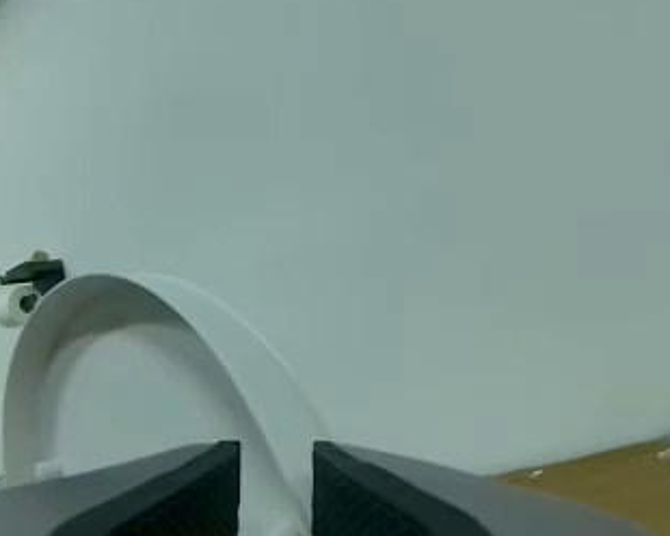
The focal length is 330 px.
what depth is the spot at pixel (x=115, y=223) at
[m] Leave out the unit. 0.51
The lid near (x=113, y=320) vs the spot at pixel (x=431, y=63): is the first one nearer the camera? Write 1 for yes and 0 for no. 1
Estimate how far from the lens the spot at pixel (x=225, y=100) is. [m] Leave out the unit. 0.45
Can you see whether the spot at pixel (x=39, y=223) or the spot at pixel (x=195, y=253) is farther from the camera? spot at pixel (x=39, y=223)
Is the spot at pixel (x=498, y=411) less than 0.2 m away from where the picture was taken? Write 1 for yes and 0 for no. 0
